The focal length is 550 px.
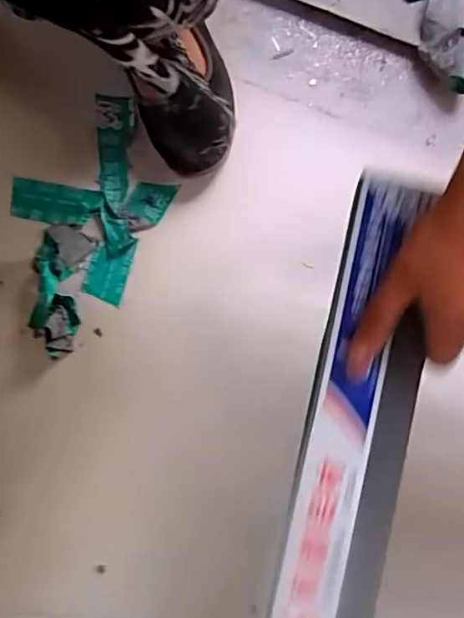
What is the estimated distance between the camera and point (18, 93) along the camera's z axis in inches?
24.46

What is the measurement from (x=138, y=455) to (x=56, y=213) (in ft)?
0.830

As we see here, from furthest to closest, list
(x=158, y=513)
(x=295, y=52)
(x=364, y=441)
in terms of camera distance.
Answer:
(x=295, y=52), (x=158, y=513), (x=364, y=441)

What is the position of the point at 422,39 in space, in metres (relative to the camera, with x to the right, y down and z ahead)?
(0.202, -0.286, 0.557)

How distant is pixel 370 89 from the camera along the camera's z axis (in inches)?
22.37

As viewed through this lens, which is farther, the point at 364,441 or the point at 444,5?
the point at 444,5

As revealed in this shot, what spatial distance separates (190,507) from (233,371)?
5.03 inches

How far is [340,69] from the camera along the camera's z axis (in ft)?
1.889

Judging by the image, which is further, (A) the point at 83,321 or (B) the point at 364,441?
(A) the point at 83,321

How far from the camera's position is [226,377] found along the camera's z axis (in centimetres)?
54.1

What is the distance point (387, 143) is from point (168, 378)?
33.4cm

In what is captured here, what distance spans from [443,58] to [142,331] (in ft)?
1.367

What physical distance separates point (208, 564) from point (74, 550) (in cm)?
12.2

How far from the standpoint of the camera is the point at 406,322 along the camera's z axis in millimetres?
344

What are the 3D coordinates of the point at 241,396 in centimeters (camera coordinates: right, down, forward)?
(1.0, 8.3, 53.6)

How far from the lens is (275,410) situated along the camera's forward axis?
52.9cm

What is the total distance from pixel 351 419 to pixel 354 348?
1.84 inches

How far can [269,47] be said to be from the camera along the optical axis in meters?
0.580

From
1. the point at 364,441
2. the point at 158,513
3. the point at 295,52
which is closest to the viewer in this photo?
the point at 364,441

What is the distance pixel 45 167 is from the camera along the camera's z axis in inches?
24.37

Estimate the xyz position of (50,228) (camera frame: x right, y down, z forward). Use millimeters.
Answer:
(-182, -81, 561)

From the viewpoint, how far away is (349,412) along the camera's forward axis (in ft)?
1.172

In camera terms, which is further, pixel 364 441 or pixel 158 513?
pixel 158 513
